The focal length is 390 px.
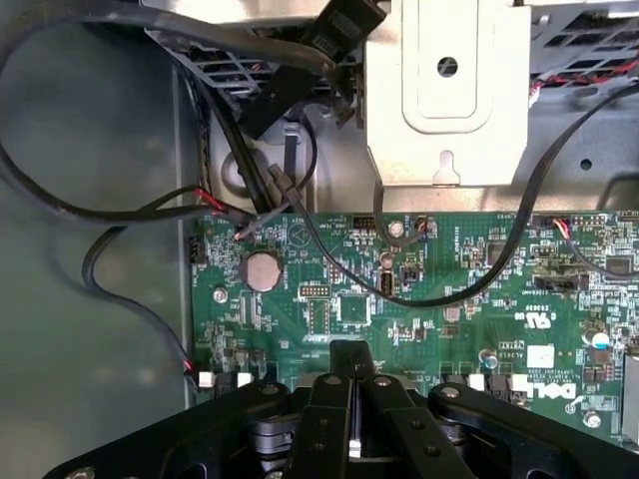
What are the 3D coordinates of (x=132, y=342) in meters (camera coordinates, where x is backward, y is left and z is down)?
(-0.164, 0.078, 0.041)

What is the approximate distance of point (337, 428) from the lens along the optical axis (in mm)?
82

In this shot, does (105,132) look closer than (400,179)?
No

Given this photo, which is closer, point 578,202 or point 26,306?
point 26,306

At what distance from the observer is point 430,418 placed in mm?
86

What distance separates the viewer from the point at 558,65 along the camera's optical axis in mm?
166

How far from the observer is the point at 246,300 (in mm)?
215

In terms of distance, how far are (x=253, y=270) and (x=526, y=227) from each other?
14.2cm

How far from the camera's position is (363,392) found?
107mm

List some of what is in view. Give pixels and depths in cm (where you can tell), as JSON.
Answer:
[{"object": "cables", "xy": [285, 50]}, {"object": "shared motherboard", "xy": [449, 289], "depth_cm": 20.3}]

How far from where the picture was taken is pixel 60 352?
123 millimetres

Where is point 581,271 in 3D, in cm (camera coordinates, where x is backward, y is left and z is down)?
(-19.6, -13.3, 1.4)

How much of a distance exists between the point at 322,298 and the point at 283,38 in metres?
0.126

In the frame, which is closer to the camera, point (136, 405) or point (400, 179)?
point (400, 179)

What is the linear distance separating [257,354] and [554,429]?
0.519ft

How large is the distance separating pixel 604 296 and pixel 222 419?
199 millimetres

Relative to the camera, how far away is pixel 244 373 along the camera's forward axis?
19.9 centimetres

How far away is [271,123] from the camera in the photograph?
7.71 inches
